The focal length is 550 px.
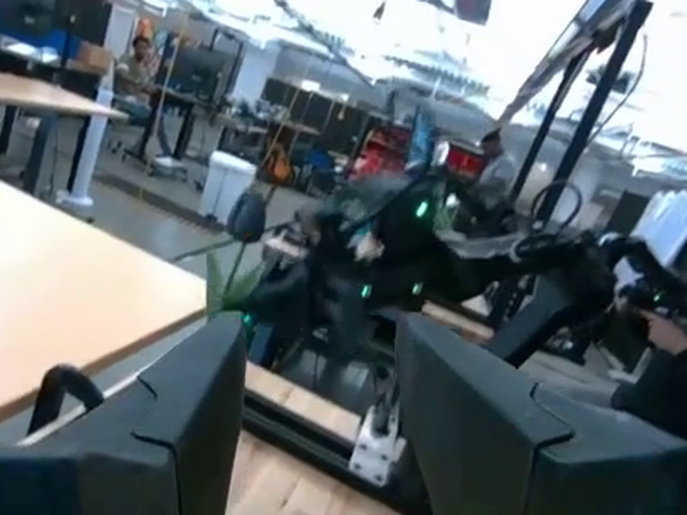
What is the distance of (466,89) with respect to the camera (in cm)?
526.1

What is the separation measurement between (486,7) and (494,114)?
0.98m

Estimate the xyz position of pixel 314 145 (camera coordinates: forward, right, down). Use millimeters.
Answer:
(5351, -291, -1109)

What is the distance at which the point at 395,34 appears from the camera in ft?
16.94

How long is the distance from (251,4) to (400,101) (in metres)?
1.72

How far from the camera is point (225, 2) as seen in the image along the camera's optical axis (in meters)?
5.09

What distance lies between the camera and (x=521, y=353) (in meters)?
0.71

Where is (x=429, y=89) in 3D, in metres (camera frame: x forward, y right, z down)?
(5.265, 0.800, -1.598)

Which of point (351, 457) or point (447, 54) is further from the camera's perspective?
point (447, 54)

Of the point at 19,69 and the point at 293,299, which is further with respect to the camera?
the point at 19,69

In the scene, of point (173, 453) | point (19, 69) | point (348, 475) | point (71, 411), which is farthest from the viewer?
point (19, 69)

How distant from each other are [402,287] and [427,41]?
5134mm

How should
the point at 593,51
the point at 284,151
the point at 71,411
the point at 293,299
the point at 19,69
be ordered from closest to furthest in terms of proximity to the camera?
the point at 293,299, the point at 71,411, the point at 593,51, the point at 19,69, the point at 284,151

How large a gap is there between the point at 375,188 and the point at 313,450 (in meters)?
0.38

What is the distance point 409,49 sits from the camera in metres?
5.19

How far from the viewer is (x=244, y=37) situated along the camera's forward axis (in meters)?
5.17

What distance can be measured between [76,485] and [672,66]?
543.1 cm

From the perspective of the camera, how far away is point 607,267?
713mm

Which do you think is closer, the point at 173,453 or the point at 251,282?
the point at 173,453

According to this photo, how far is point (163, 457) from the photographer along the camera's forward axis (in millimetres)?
53

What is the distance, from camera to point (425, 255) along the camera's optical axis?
0.54 metres

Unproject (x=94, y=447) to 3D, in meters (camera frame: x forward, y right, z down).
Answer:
(0.055, -0.026, 0.020)

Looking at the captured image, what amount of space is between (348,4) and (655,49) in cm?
257.3
